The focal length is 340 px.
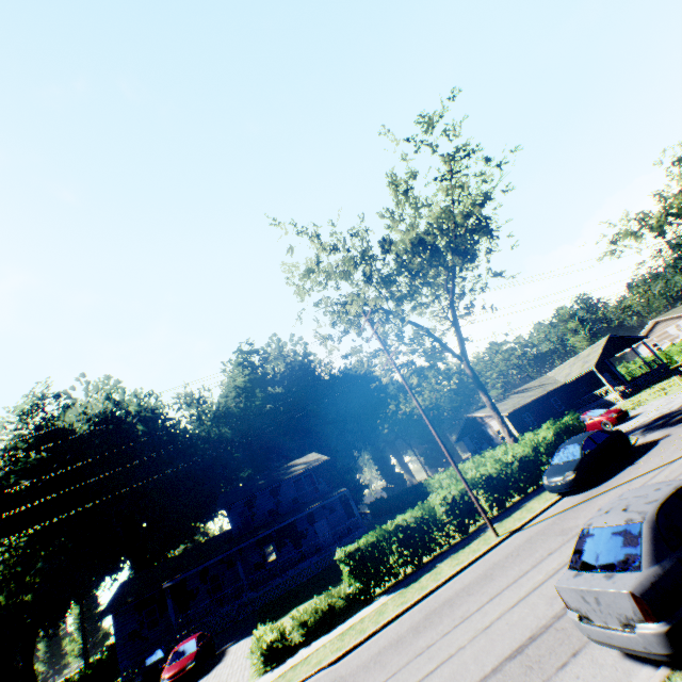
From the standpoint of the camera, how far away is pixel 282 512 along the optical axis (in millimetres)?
32844

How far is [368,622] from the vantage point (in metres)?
12.2

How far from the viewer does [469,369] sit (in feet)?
78.5

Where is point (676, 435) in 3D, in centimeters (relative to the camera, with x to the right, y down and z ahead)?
(1473, 414, 1498)

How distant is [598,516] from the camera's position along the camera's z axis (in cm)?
630

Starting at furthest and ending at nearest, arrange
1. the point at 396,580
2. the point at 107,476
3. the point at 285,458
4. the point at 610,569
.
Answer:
the point at 285,458, the point at 107,476, the point at 396,580, the point at 610,569

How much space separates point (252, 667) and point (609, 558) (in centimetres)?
1630

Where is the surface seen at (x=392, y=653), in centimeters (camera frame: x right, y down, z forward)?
(141, 856, 934)

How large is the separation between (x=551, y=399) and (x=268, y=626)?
39.0m

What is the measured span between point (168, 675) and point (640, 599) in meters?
22.8

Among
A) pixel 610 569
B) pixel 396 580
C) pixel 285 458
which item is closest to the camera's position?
pixel 610 569

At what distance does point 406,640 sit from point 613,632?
6648mm

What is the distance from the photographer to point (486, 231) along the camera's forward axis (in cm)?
2834

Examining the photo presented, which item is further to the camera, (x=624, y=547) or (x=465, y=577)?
(x=465, y=577)

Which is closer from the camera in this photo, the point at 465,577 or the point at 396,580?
the point at 465,577

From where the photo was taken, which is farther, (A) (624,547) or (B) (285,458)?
(B) (285,458)

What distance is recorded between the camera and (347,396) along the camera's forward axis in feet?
202

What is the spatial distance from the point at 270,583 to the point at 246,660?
9.92 metres

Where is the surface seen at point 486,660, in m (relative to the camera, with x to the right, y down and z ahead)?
(2.98, 6.53, 6.98)

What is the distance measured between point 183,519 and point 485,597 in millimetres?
51825

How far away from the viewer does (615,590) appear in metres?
4.86

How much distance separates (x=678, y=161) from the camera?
38719 millimetres

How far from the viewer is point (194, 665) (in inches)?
702
